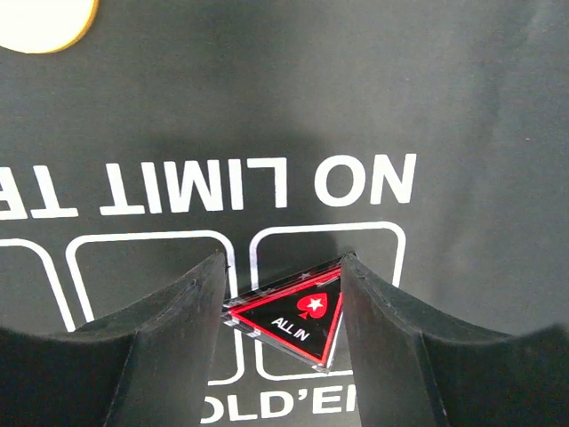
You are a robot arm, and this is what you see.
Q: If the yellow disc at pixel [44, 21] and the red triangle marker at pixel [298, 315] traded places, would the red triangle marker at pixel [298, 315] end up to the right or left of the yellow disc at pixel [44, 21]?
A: left
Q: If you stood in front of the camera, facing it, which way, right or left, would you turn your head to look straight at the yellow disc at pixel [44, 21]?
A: right
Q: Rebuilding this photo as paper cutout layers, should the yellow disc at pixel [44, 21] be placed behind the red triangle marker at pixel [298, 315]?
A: no
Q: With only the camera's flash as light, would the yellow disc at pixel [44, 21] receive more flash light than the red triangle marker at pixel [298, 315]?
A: yes
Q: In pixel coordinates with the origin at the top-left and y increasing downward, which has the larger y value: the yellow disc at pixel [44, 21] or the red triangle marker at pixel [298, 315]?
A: the red triangle marker
